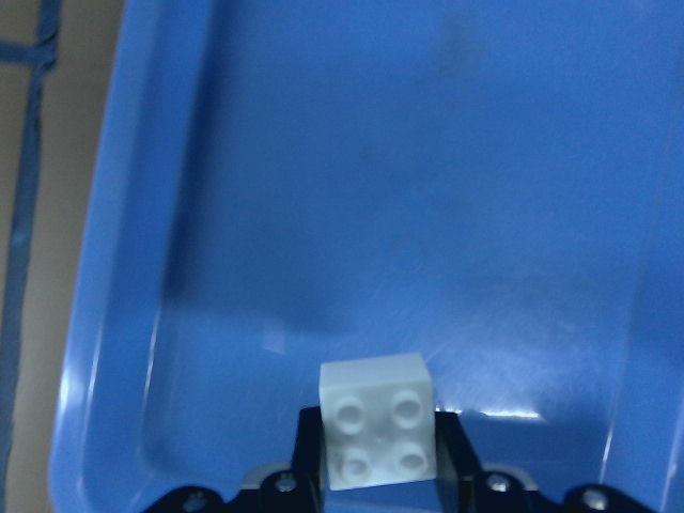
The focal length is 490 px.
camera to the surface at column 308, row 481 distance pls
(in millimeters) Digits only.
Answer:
116
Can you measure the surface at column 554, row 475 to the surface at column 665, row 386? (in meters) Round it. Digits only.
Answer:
0.06
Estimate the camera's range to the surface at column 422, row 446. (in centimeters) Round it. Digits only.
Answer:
14
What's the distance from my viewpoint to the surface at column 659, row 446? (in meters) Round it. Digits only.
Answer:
0.21
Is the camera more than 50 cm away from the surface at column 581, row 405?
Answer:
No.
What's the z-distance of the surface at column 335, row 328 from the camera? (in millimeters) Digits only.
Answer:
225
